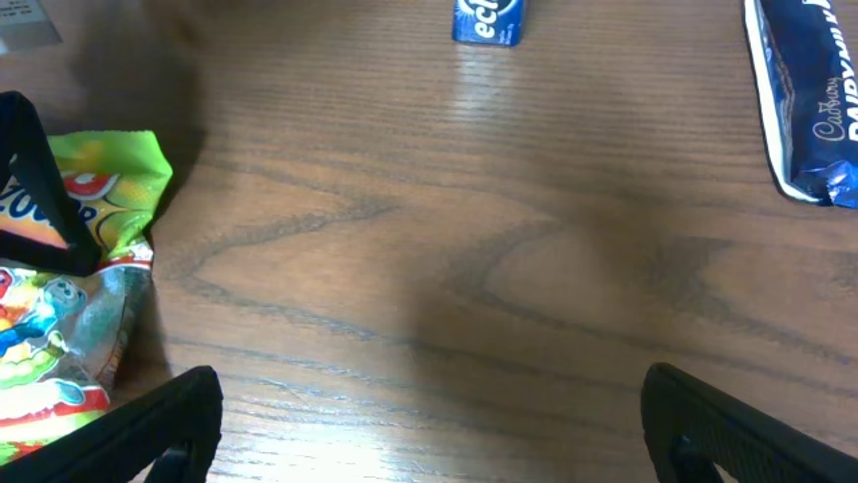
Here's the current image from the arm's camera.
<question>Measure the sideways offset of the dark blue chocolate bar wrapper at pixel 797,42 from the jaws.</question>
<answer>18.3 cm to the right to line up with the dark blue chocolate bar wrapper at pixel 797,42.</answer>
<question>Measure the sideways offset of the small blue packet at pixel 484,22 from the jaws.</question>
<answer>3.1 cm to the right to line up with the small blue packet at pixel 484,22.</answer>
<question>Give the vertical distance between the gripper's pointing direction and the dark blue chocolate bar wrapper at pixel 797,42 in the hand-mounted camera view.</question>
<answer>Target offset 7.1 cm up.</answer>
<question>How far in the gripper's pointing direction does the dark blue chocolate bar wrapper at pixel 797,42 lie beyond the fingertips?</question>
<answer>Still 16.4 cm.</answer>
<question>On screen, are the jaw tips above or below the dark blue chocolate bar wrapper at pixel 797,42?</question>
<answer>The jaw tips appear below the dark blue chocolate bar wrapper at pixel 797,42 in the image.</answer>
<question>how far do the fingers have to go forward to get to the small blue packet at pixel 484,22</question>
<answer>Approximately 18.8 cm.</answer>
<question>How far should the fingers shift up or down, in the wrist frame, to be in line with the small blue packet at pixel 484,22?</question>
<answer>Looks like 8.1 cm up.</answer>
